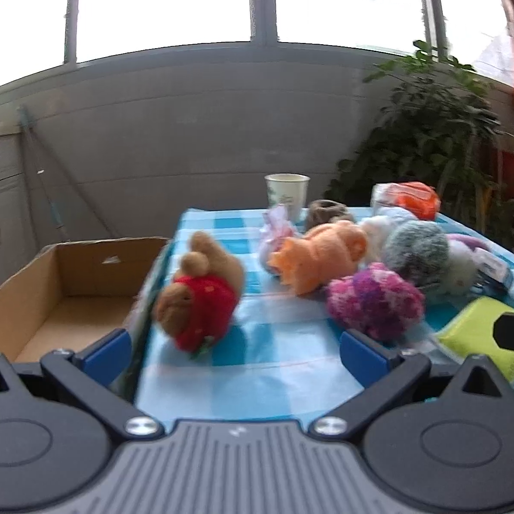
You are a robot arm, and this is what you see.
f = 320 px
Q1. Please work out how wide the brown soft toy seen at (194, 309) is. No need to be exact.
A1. 5 centimetres

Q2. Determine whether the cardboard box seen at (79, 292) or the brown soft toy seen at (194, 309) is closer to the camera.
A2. The brown soft toy

